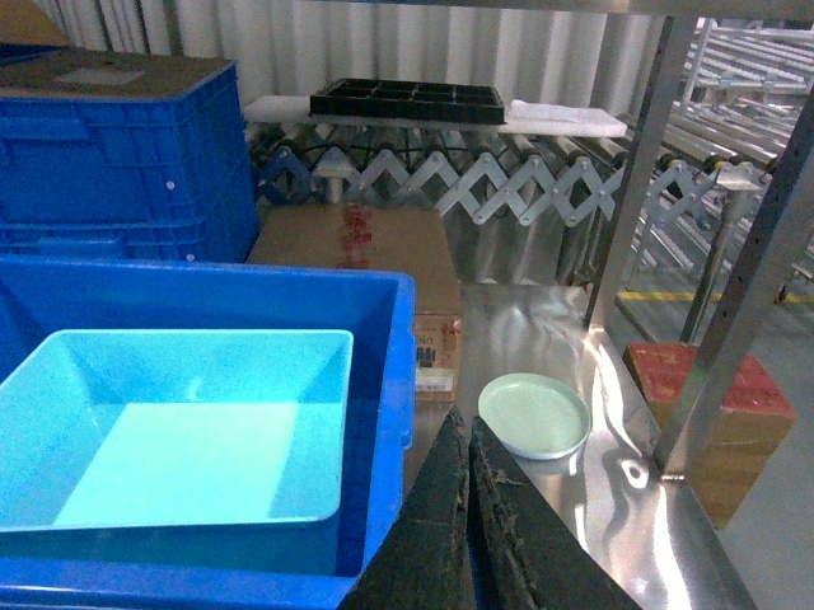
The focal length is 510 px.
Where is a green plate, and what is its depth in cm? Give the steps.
Pixel: (534, 416)
Edges: (497, 377), (573, 453)
Apparent span = sqrt((573 - 497)**2 + (453 - 377)**2) = 107 px
True span ~ 19.3 cm
Depth = focal length * true span / apparent span = 510 * 19.3 / 107 = 92.0 cm
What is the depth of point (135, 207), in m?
0.692
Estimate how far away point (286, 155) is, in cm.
116.1
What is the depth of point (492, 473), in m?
0.081
